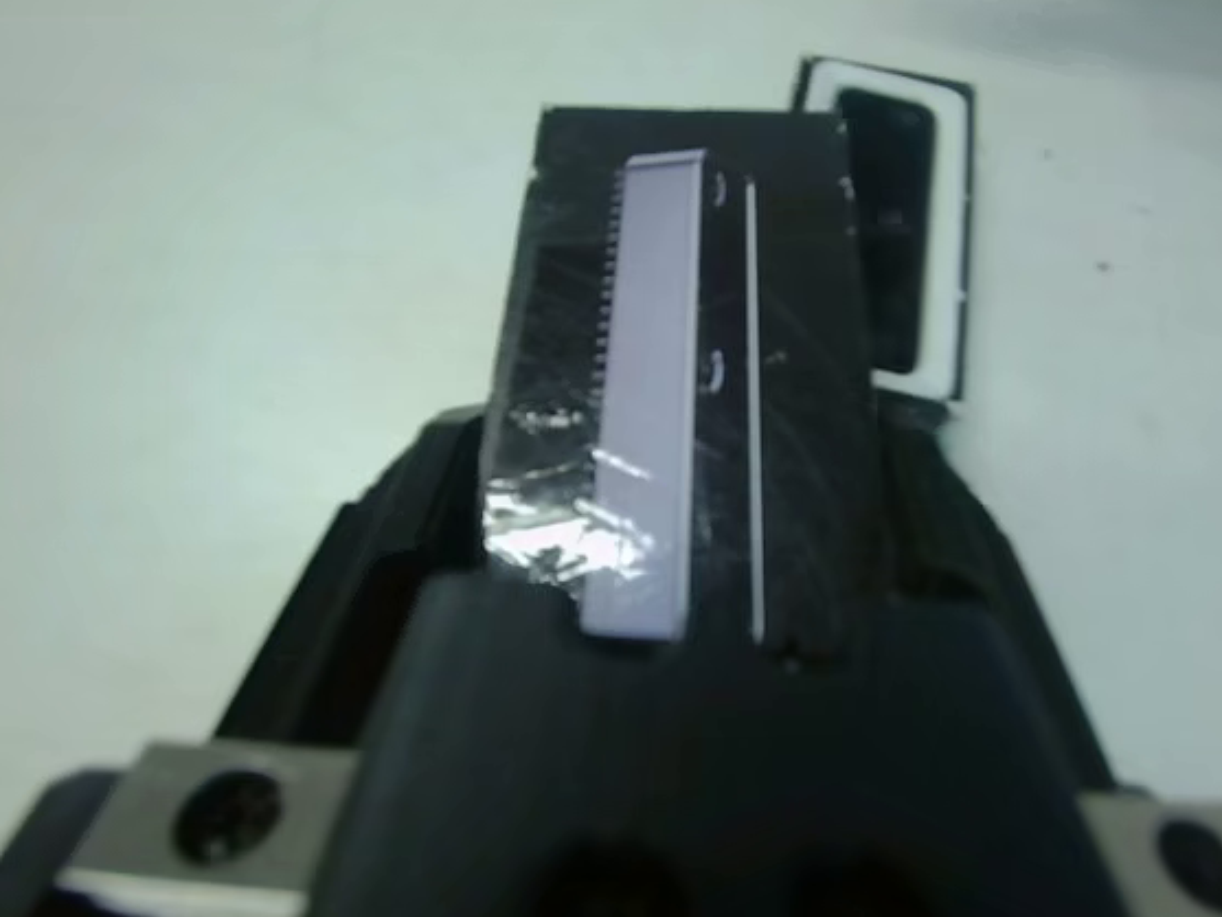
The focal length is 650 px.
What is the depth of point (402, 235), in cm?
18.5
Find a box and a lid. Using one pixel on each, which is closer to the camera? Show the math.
Box: at (902, 218), depth ≈ 16.2 cm
Lid: at (683, 413), depth ≈ 8.8 cm
Compare the depths: 8.8 < 16.2
Closer to the camera: lid
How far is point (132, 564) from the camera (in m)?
0.144
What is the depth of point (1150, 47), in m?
0.229
